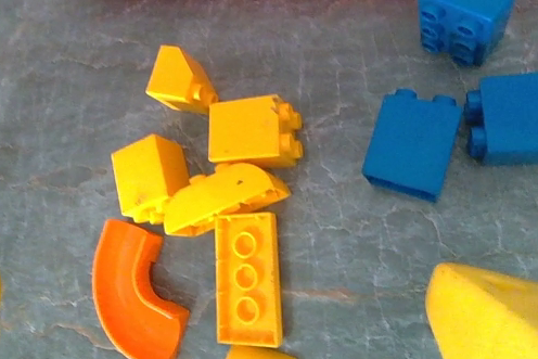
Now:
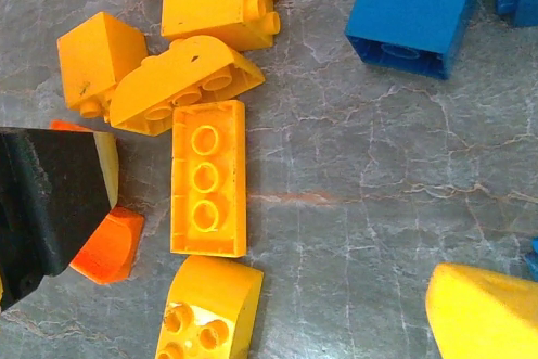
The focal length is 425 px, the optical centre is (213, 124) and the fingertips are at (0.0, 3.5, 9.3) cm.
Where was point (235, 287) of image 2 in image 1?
out of view
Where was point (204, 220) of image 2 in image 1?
[246, 314]
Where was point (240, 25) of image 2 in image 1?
[276, 157]
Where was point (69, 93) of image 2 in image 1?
[125, 202]
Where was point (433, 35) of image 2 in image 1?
[428, 181]
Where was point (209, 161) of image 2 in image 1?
[248, 262]
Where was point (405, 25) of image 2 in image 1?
[407, 171]
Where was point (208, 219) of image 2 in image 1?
[250, 313]
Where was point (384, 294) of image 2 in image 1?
out of view
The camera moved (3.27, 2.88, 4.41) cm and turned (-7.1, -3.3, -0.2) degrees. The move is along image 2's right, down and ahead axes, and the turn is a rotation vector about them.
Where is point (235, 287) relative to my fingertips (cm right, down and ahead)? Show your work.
Same point in image 1: out of view, so can't triangulate
Depth by eye ≈ 16.3 cm
Right of the camera = (x − centre x) × depth ÷ focal length = (235 − 213) × 16.3 ÷ 425 = 0.8 cm
Down from the camera = (y − centre y) × depth ÷ focal length = (287 − 124) × 16.3 ÷ 425 = 6.3 cm
Offset = (right, down, depth) − fingertips = (0.8, 6.3, 16.3) − (0.0, 3.5, 9.3) = (0.8, 2.8, 7.0) cm
Would the fingertips close on that exact spot? no
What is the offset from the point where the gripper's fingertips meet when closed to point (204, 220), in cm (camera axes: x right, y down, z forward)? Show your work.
Same point in image 1: (246, 314)
Lens distortion: small
Without the rotation = (246, 314) rotated by (7.1, 3.3, 0.2) degrees = (268, 255)
Shift in x = 268 − 204 = 64 px
Pixels from centre = 268 − 213 = 55 px
Depth = (focal length × move right − pixels from centre × move ahead) ÷ shift = (425 × 3.27 − 55 × 4.41) ÷ 64 = (1389.75 − 242.55) ÷ 64 = 1147.2 ÷ 64 = 17.9 cm
Right of the camera = (x − centre x) × depth ÷ focal length = (204 − 213) × 17.9 ÷ 425 = -0.4 cm
Down from the camera = (y − centre y) × depth ÷ focal length = (220 − 124) × 17.9 ÷ 425 = 4.0 cm
Offset = (right, down, depth) − fingertips = (-0.4, 4.0, 17.9) − (0.0, 3.5, 9.3) = (-0.4, 0.5, 8.6) cm
Would the fingertips close on that exact spot? no
